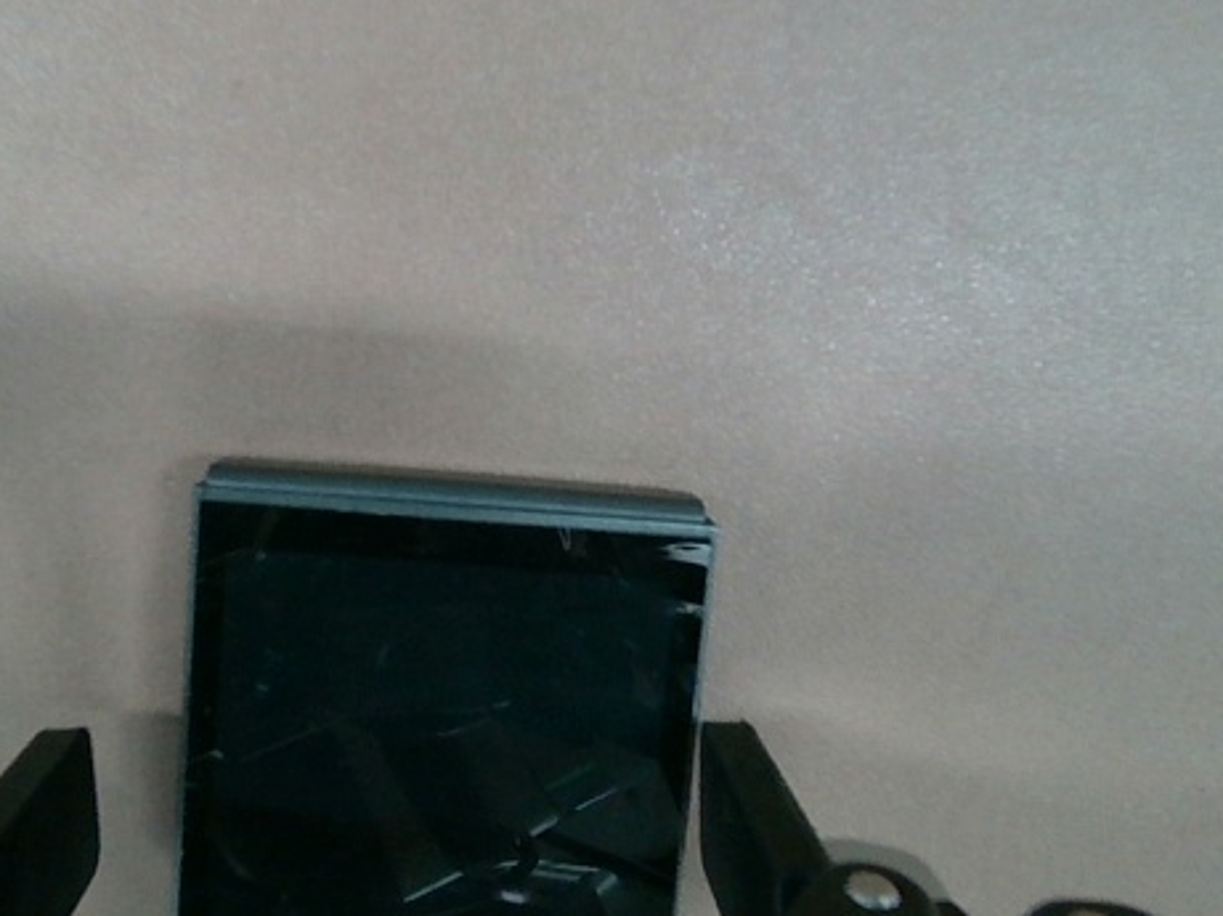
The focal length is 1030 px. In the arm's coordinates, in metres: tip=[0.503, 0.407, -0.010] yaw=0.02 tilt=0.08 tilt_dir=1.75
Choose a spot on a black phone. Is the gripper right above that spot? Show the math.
Black phone: at (447, 715)
Going straight down, the gripper lands at: (397, 744)
Offset right in the image ≈ 0.008 m
Offset up in the image ≈ 0.014 m
Image right, in the arm's axes = (cos(yaw), sin(yaw)) = (cos(0.02), sin(0.02)) = (1.000, 0.020)
Image up, in the arm's axes = (-sin(yaw), cos(yaw)) = (-0.020, 1.000)
Move = offset right · image right + offset up · image up = 0.008 · (1.000, 0.020) + 0.014 · (-0.020, 1.000) = (0.008, 0.014) m
Goal = tip + move = (0.503, 0.407) + (0.008, 0.014) = (0.511, 0.421) m
Distance to move = √(0.008² + 0.014²) = 0.016 m
Lined up (within 0.02 m)? 0.016 < 0.02, so yes
